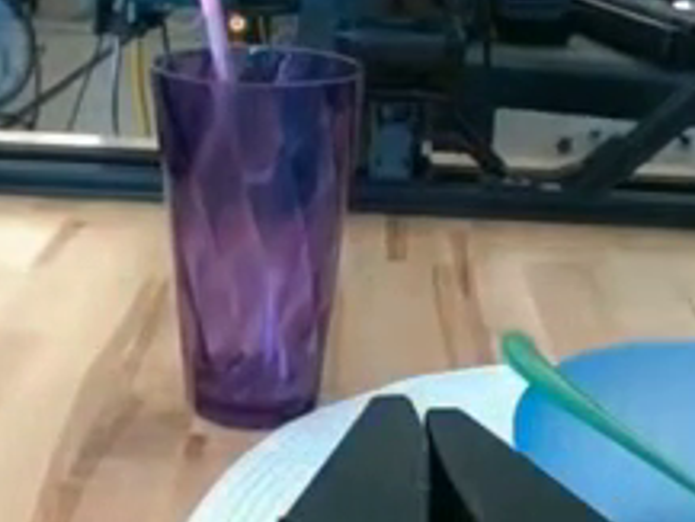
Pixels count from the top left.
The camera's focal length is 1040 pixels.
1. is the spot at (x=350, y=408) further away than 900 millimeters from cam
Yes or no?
no
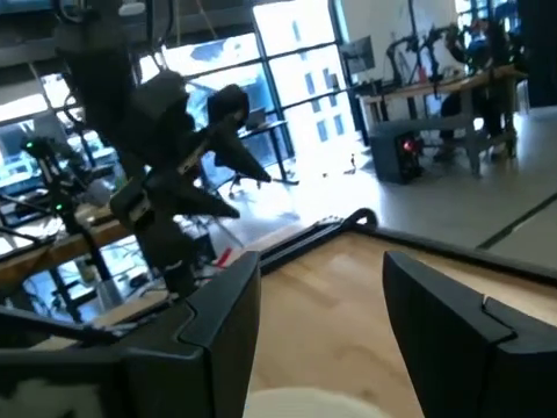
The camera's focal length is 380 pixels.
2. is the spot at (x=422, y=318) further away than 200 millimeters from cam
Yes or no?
no
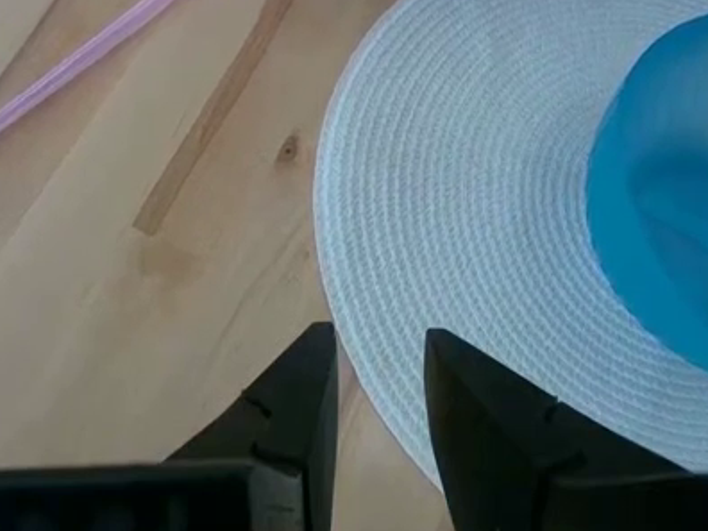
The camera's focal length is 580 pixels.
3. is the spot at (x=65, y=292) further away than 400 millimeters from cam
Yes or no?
no
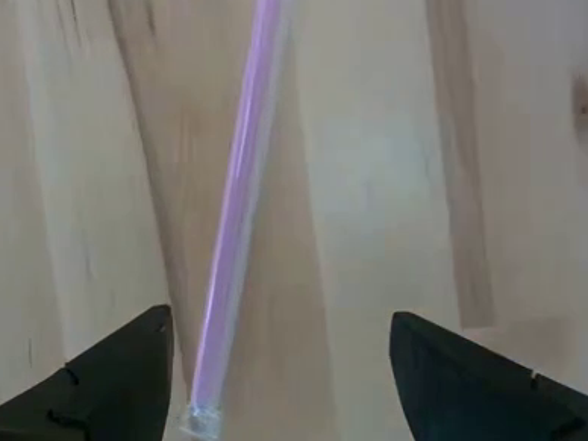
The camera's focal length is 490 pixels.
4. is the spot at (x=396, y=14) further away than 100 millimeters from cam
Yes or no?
yes
